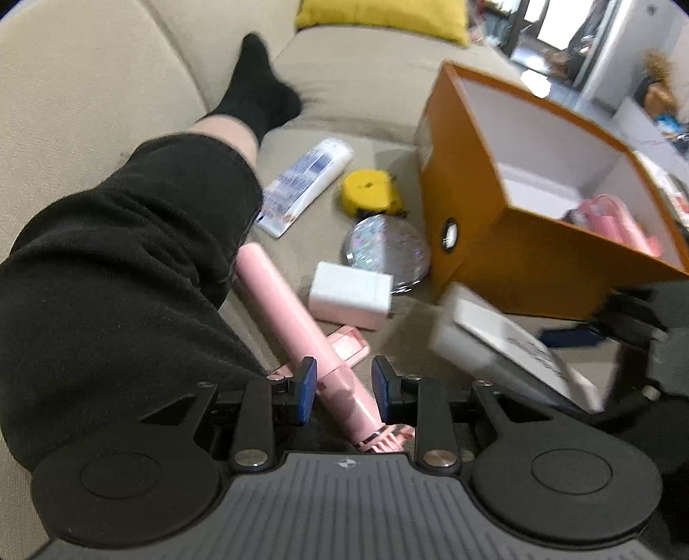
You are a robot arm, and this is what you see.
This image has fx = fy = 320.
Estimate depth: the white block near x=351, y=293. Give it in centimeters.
It's about 20.4 centimeters away.

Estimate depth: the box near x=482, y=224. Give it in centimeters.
It's about 16.9 centimeters away.

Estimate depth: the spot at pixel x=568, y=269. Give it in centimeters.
It's about 18.3 centimeters away.

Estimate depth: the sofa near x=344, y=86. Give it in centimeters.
It's about 39.1 centimeters away.

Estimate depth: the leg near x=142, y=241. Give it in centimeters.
It's about 12.3 centimeters away.

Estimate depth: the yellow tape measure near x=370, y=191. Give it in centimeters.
It's about 26.6 centimeters away.

